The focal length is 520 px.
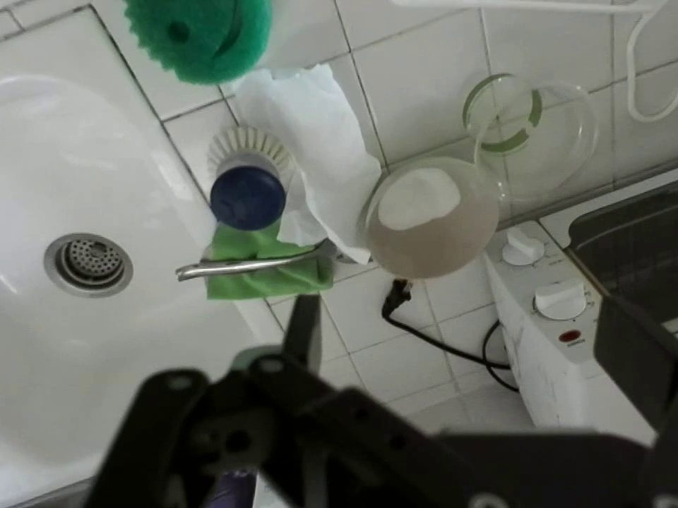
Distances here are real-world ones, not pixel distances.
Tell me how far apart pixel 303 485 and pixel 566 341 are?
13.88 inches

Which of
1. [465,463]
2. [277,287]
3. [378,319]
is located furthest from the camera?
[378,319]

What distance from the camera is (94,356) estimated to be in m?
0.805

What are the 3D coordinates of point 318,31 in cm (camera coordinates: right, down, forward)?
(-1.6, -17.9, 41.7)

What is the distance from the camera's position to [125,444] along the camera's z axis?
9.2 centimetres

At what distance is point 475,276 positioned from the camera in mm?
585

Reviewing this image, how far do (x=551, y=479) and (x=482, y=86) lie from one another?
1.387ft

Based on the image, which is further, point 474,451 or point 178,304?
point 178,304

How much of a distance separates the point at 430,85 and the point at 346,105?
88 millimetres

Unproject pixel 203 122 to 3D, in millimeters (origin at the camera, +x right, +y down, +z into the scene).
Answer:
(-116, -113, 451)

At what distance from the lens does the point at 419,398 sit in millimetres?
694

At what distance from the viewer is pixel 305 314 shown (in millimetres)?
142

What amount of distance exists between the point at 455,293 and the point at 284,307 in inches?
7.76

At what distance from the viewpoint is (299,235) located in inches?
19.06

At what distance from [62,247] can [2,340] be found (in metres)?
0.149

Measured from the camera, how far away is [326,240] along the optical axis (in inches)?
20.18

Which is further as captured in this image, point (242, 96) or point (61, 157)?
point (61, 157)

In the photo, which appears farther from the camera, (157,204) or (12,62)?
(157,204)

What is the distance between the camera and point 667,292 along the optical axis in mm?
405

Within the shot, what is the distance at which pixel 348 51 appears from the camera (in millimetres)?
429

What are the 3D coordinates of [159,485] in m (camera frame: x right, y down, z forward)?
(-0.028, 0.036, 0.083)

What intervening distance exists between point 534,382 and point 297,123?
34.3 centimetres

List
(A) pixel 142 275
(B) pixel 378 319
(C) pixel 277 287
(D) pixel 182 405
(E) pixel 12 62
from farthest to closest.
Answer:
(A) pixel 142 275 > (B) pixel 378 319 > (C) pixel 277 287 > (E) pixel 12 62 > (D) pixel 182 405
